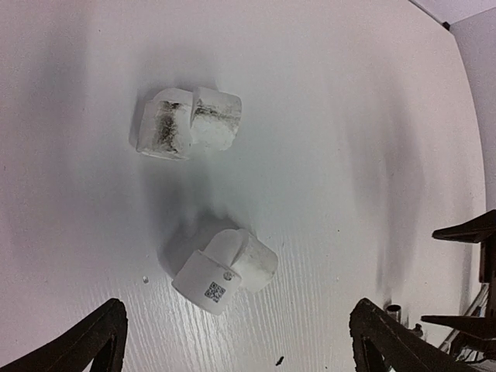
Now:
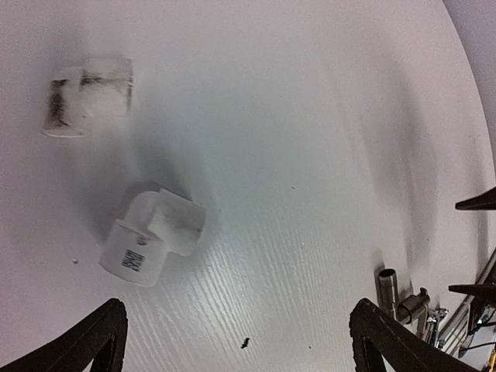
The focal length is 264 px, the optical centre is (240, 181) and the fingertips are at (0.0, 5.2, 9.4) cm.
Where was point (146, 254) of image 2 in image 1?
[227, 288]
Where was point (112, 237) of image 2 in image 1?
[192, 265]
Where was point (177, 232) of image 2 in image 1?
[255, 272]
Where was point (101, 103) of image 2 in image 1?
[211, 136]
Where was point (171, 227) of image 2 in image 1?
[252, 267]
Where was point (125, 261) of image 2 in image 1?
[209, 292]
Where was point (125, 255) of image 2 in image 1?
[210, 287]
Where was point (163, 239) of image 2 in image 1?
[241, 276]
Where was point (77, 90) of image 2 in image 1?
[188, 117]
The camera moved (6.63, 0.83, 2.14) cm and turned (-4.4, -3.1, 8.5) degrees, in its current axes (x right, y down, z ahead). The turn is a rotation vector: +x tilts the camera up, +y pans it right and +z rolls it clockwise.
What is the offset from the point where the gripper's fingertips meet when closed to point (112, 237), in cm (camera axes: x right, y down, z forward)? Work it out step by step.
Match in image 1: (192, 265)
Lens distortion: too large to triangulate
Depth ≈ 14.4 cm
Right of the camera ≈ -7.7 cm
Down from the camera ≈ 3.4 cm
From the fingertips = (right, down, depth) − fingertips = (-7.7, 3.4, 14.4) − (0.0, 5.2, 9.4) = (-7.7, -1.8, 5.0) cm
Between the fingers? no
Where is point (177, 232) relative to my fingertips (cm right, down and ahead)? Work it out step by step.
Match in image 1: (255, 272)
Lens distortion: small
Corrected for the turn = (255, 272) rotated by (4.4, 3.1, -8.5) degrees = (280, 246)
Shift in x = 280 − 177 = 103 px
Pixels from centre = 280 − 240 = 40 px
Depth = (focal length × move right − pixels from centre × move ahead) / shift = (264 × 6.63 − 40 × 2.14) / 103 = (1750.32 − 85.6) / 103 = 1664.72 / 103 = 16.2 cm
Right of the camera ≈ -4.0 cm
Down from the camera ≈ 3.2 cm
From the fingertips = (right, down, depth) − fingertips = (-4.0, 3.2, 16.2) − (0.0, 5.2, 9.4) = (-4.0, -2.0, 6.8) cm
Between the fingers? no
